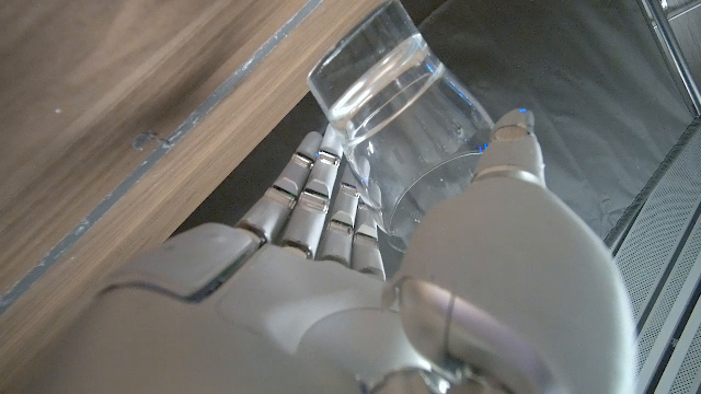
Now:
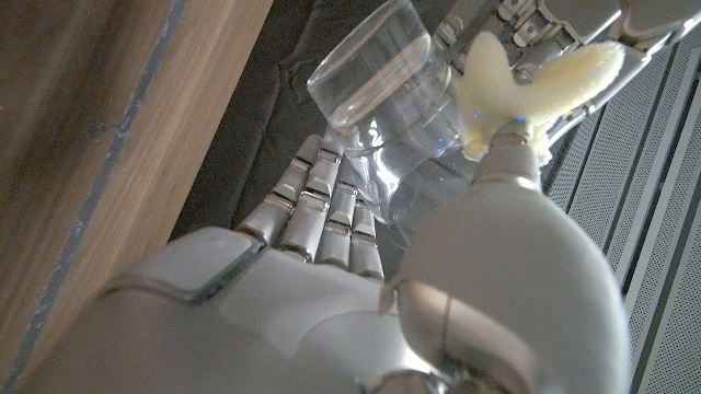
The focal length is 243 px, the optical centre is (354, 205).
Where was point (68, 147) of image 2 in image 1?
[109, 152]
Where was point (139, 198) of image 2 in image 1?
[156, 202]
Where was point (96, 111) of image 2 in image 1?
[153, 123]
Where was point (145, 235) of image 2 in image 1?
[145, 235]
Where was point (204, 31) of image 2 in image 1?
[279, 69]
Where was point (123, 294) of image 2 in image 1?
on the gripper
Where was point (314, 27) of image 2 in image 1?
hidden
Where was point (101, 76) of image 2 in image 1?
[172, 94]
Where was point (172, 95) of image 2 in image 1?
[228, 117]
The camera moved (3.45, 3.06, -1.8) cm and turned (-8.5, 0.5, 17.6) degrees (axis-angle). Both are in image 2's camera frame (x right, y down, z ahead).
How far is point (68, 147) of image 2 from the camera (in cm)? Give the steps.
In image 1: (109, 152)
Lens distortion: small
Without the rotation = (109, 152) rotated by (8.5, -0.5, -17.6) degrees = (89, 194)
Parallax in y = 194 − 147 = 47 px
Pixels from centre = 194 − 205 = -11 px
Depth = (focal length × move down − pixels from centre × move ahead) ÷ parallax = (243 × 3.06 − (-11) × (-1.8)) ÷ 47 = (743.58 − 19.8) ÷ 47 = 723.78 ÷ 47 = 15.4 cm
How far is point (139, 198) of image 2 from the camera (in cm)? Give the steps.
In image 1: (156, 202)
Lens distortion: small
Without the rotation = (156, 202) rotated by (8.5, -0.5, -17.6) degrees = (157, 227)
Parallax in y = 227 − 198 = 29 px
Pixels from centre = 227 − 205 = 22 px
Depth = (focal length × move down − pixels from centre × move ahead) ÷ parallax = (243 × 3.06 − 22 × (-1.8)) ÷ 29 = (743.58 − (-39.6)) ÷ 29 = 783.18 ÷ 29 = 27.0 cm
